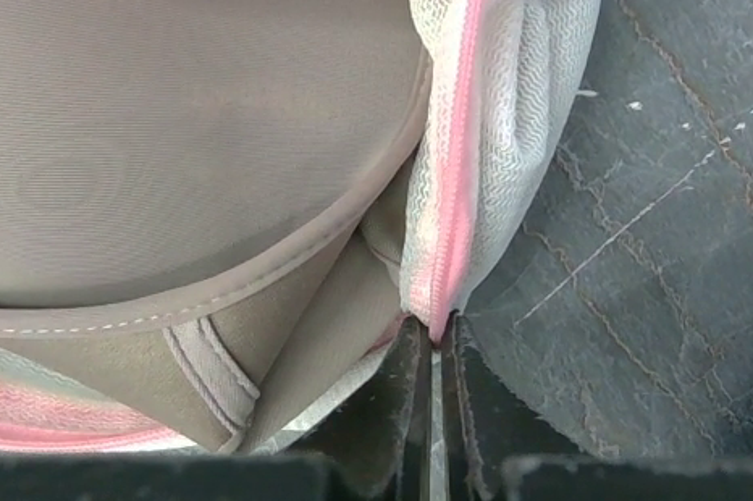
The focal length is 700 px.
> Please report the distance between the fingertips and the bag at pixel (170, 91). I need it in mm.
about 75 mm
